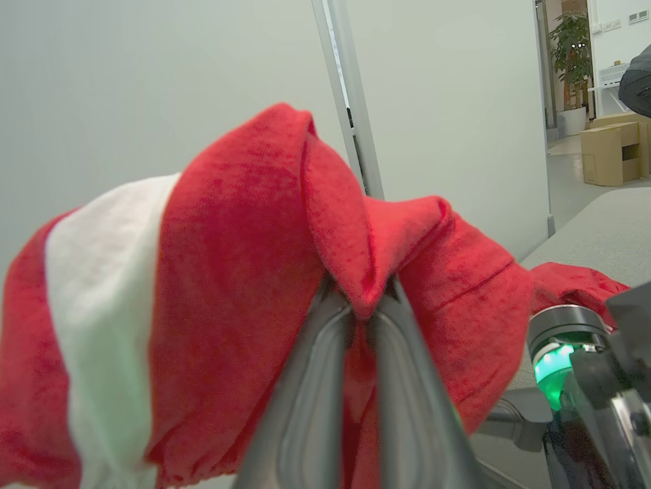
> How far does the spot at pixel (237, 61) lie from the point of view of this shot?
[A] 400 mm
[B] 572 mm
[B]
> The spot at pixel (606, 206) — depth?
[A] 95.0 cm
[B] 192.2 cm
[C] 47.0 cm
[A]
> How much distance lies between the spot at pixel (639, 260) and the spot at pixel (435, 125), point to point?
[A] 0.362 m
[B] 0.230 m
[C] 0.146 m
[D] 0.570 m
[D]
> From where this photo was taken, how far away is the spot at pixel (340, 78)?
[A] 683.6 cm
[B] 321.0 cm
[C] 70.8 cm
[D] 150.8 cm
[C]
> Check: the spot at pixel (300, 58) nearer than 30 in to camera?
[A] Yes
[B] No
[A]
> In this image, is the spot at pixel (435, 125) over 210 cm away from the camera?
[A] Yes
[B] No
[B]
